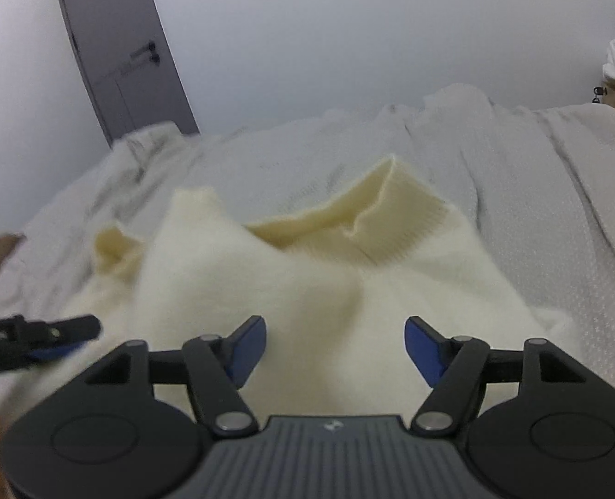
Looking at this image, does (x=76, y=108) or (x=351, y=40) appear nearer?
(x=351, y=40)

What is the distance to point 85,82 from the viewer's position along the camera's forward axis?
5.434 feet

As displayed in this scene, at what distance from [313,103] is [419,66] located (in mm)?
404

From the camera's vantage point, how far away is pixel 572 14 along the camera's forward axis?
50.3 cm

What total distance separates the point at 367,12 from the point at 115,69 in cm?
145.2

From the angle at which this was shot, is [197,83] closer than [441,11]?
No

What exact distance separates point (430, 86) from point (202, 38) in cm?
92.1

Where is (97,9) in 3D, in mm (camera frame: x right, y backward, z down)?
(-1199, -1245, -1299)

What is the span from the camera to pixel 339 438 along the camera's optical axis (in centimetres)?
5.2

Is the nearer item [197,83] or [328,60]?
[328,60]

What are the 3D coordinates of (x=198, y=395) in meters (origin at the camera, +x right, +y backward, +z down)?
(-0.024, -0.066, 0.031)

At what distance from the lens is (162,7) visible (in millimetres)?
1110

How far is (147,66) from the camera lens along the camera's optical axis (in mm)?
1386

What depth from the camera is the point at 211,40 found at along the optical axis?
3.731 ft

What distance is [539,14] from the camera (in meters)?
0.56

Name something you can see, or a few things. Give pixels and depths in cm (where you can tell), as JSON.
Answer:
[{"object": "grey door", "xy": [122, 49], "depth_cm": 137.3}, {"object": "pale textured bed cover", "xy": [560, 214]}]

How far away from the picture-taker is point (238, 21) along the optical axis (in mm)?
1031

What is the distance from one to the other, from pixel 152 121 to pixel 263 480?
6.346 ft
